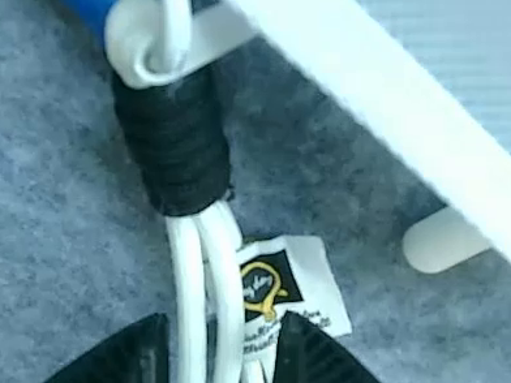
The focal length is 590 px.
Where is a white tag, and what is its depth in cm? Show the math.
Position in the image: (286, 270)
Edge pixels: (245, 307), (332, 278)
Size in the image = sqrt((332 - 245)^2 + (307 - 278)^2) = 92 px
Real size ≈ 2.1 cm
Depth = focal length * real size / size in the image = 590 * 2.1 / 92 = 13.5 cm
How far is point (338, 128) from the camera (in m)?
0.118
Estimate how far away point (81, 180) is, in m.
0.124
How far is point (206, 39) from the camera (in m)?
0.099
